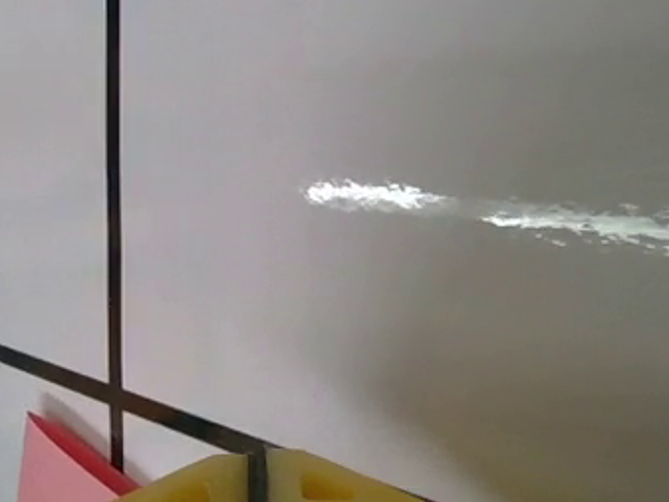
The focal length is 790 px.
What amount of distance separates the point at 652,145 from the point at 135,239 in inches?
3.25

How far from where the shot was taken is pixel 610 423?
0.295ft

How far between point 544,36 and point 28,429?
124 mm

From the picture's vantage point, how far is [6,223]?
155mm

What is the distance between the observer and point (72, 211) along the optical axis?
0.465ft

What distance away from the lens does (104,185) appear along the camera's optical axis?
0.14 m

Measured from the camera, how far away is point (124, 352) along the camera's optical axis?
0.451 feet

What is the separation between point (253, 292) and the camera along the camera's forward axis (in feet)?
0.39

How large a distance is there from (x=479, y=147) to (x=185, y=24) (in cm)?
5.3

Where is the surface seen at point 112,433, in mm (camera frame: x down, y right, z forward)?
(34, -41, 142)

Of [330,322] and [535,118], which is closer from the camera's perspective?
[535,118]

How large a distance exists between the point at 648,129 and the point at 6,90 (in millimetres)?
120

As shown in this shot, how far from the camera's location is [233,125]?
0.12 m

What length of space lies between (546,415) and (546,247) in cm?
1.9

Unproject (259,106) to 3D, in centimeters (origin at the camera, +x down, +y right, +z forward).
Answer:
(-2.1, -1.1, 11.3)

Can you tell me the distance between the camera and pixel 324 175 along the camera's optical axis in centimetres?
10.8

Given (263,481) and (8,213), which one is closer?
(263,481)

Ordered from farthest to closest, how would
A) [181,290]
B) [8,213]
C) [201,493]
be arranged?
[8,213] > [181,290] > [201,493]

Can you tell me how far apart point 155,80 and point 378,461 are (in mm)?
68

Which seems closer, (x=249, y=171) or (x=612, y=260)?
(x=612, y=260)

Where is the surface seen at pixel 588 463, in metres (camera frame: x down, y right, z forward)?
(0.023, 0.028, 0.092)

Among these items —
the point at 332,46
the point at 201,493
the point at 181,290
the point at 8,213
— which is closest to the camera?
the point at 201,493

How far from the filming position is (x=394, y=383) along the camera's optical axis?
4.15 inches
